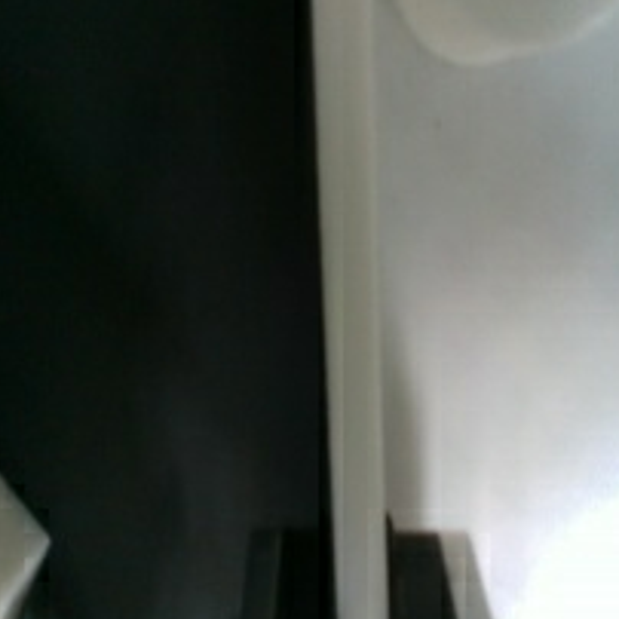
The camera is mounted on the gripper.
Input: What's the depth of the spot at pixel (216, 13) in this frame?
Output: 86 mm.
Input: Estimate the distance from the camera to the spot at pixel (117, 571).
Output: 103 mm.
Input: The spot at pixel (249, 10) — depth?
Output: 86 mm.
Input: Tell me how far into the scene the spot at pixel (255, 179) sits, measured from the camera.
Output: 90 mm.
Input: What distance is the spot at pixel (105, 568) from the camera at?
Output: 103 mm.
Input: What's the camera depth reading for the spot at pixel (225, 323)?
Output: 94 mm.
